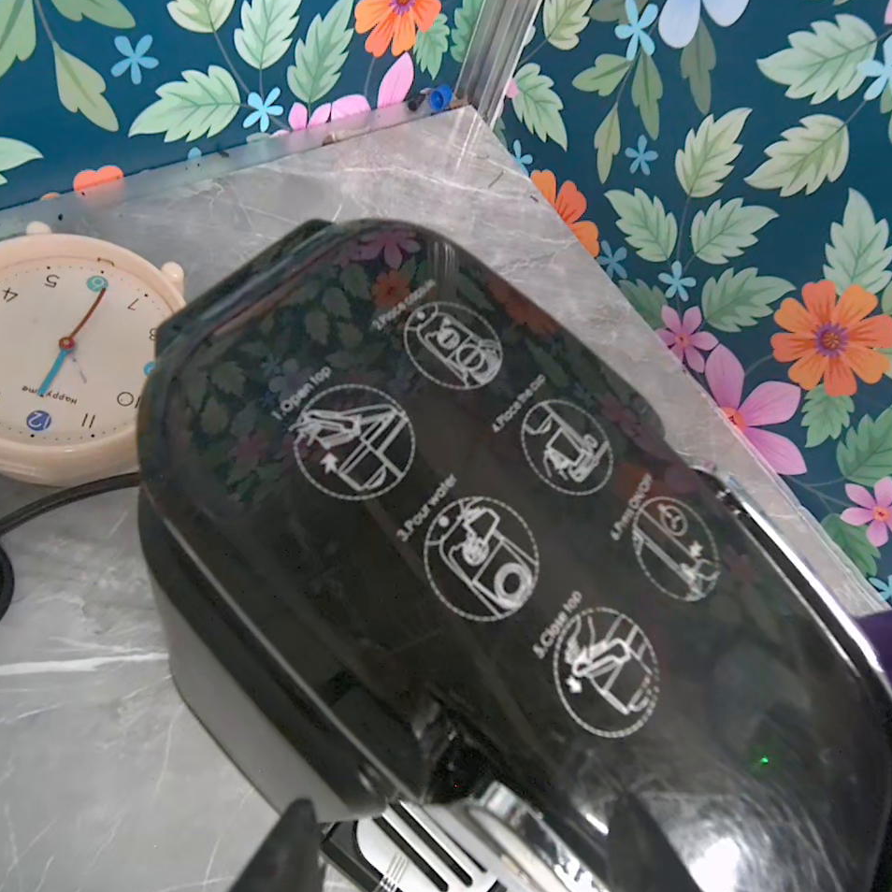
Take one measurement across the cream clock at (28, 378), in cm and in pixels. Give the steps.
Actual span ≈ 12.9 cm
Endpoints: (0, 473), (71, 235)
Apparent span = √((71 − 0)² + (473 − 235)²) = 248 px
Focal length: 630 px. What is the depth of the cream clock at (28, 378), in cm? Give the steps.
Distance = focal length × actual span / apparent span = 630 × 12.9 / 248 = 32.8 cm
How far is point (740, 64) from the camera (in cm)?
43.7
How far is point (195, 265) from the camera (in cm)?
40.6
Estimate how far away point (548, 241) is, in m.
0.51
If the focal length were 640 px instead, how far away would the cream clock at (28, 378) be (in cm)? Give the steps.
Distance = focal length × actual span / apparent span = 640 × 12.9 / 248 = 33.3 cm
